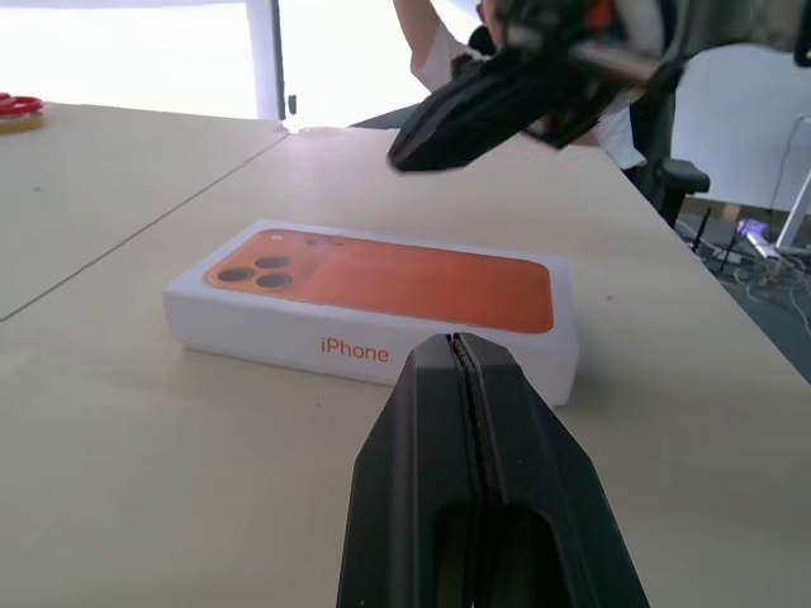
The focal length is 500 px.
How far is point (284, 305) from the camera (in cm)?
20.3
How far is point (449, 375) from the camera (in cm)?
7.5
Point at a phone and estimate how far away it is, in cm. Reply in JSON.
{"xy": [477, 290], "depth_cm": 22.3}
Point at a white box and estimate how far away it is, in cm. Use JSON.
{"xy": [338, 309], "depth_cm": 20.2}
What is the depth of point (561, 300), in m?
0.222
